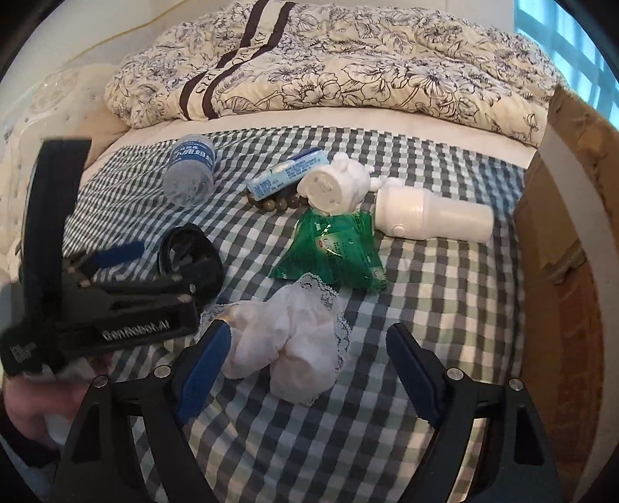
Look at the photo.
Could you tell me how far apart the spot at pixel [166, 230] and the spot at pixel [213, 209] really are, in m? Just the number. 0.061
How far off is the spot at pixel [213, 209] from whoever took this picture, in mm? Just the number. 238
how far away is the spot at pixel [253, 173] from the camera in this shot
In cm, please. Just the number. 26.8
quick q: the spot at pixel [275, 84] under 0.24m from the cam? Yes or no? No.
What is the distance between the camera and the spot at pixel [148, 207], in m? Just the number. 0.269
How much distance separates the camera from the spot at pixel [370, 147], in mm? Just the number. 262
